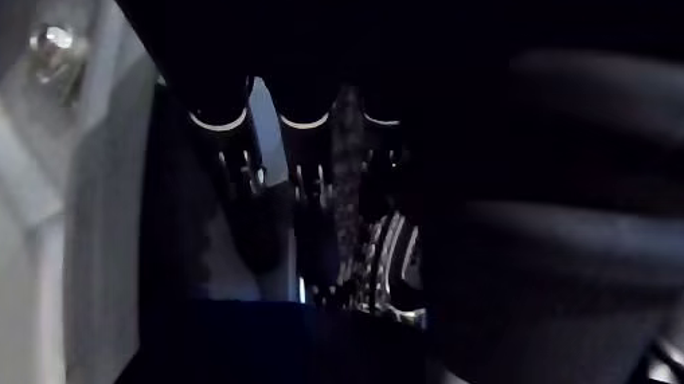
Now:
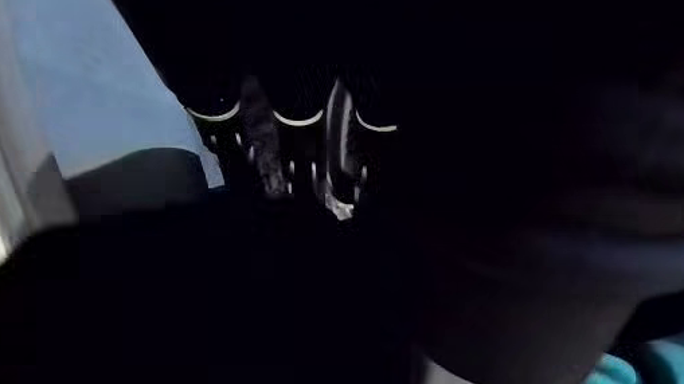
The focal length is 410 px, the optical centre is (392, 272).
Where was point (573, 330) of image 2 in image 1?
on the gripper
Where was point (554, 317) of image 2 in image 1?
on the gripper
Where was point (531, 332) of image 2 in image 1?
on the gripper
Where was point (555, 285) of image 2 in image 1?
on the gripper
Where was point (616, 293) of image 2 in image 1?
on the gripper
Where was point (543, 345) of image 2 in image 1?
on the gripper
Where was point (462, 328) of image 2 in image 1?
on the gripper
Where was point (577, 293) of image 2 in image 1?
on the gripper
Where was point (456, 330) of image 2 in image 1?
on the gripper
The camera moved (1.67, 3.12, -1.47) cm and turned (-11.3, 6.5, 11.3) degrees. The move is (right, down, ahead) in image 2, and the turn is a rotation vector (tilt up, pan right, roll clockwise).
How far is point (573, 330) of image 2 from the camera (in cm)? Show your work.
In image 1: it moves with the camera, so can't triangulate
Depth ≈ 8.1 cm
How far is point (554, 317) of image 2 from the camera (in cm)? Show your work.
In image 1: it moves with the camera, so can't triangulate
Depth ≈ 7.9 cm
